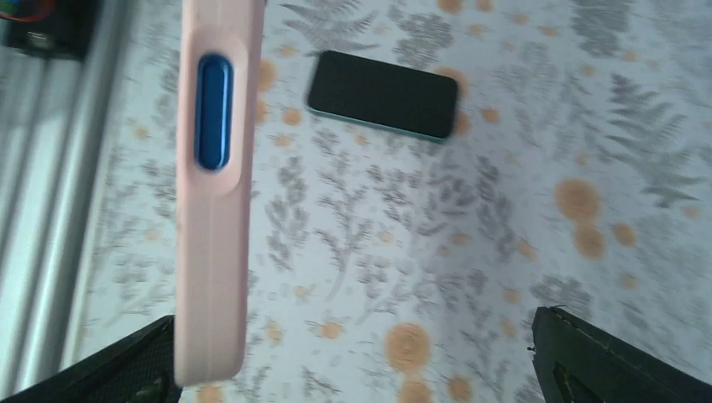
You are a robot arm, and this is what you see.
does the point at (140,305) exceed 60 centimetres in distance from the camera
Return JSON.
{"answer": false}
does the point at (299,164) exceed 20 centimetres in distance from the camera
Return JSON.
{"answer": true}
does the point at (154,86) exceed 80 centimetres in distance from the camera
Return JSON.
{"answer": false}
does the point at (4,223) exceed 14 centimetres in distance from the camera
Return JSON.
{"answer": true}
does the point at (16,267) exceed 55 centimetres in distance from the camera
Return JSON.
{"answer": false}
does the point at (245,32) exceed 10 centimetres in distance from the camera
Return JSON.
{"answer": false}
